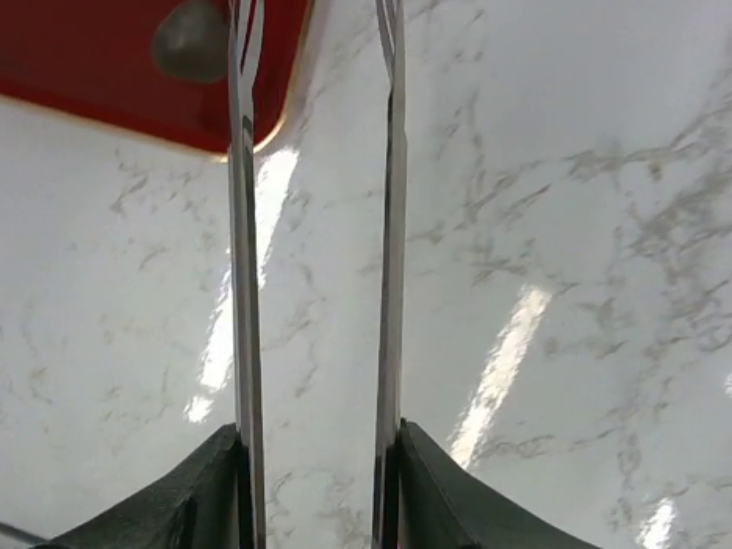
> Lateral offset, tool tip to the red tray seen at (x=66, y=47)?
4.4 inches left
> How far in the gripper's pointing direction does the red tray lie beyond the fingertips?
7.8 inches
